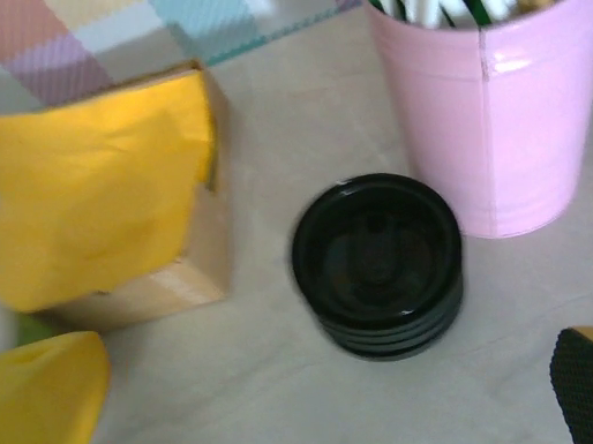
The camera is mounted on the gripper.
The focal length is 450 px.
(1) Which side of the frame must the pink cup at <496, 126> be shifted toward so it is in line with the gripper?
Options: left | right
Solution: left
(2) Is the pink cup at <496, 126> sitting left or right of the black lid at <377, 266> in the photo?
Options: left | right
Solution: right
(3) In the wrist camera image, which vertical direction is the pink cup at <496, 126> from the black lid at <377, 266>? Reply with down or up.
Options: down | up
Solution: up
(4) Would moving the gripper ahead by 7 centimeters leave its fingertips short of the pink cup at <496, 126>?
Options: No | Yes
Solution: Yes
